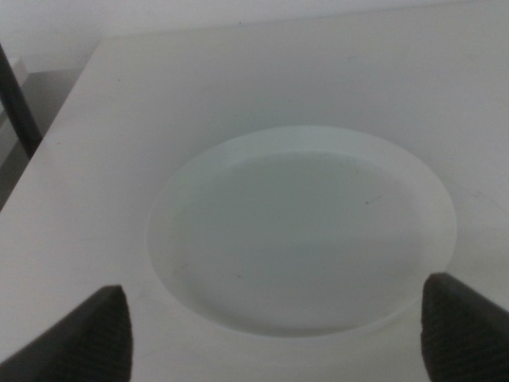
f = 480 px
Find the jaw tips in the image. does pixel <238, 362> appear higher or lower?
lower
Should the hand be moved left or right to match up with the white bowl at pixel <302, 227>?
right
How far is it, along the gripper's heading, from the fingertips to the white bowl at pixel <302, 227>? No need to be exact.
18 cm
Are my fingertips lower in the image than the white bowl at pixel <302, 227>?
yes
